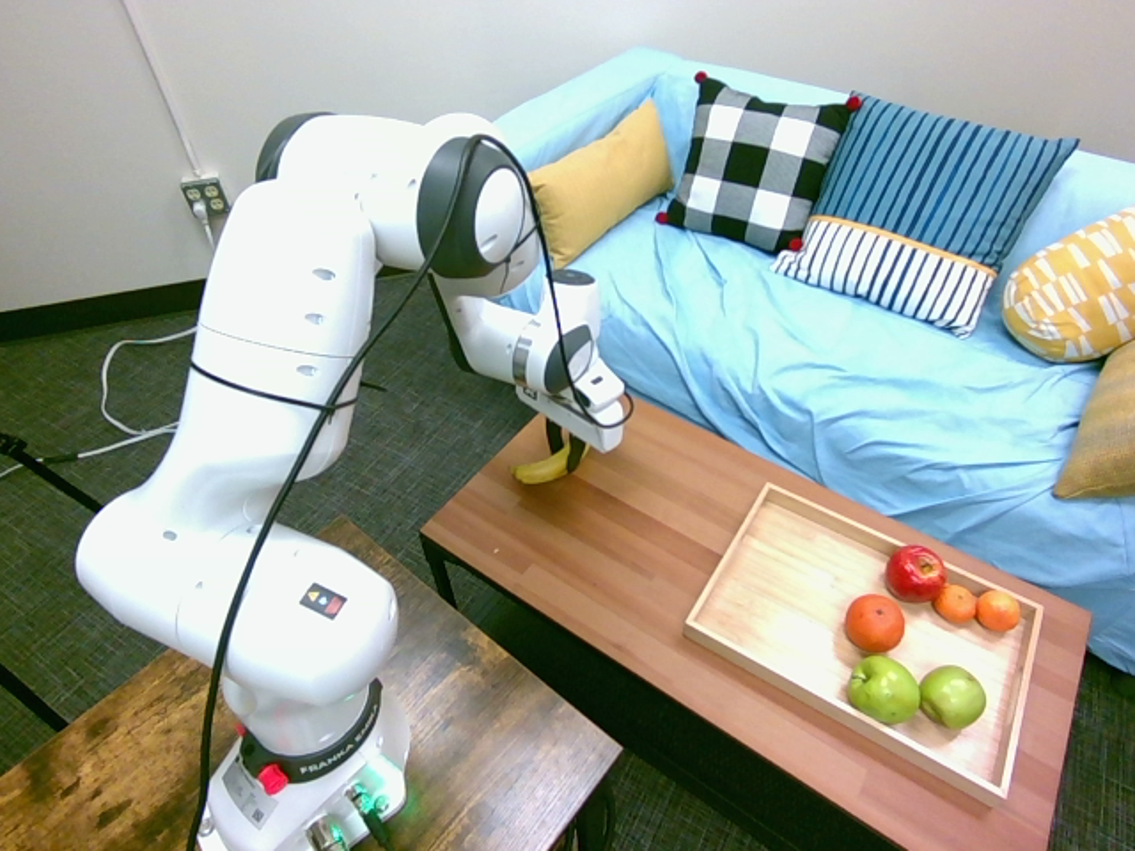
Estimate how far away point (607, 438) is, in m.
1.050
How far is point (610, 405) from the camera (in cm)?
104.3
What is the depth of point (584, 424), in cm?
107.4
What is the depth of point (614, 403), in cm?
104.7
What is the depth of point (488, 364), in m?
0.937
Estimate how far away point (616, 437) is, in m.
1.065
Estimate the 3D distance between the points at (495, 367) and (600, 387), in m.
0.170
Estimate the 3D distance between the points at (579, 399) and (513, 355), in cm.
15.0
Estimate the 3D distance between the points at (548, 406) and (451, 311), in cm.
30.2
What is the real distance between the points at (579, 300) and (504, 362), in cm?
13.0
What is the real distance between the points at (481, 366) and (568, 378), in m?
0.119
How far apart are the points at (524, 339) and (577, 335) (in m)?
0.069
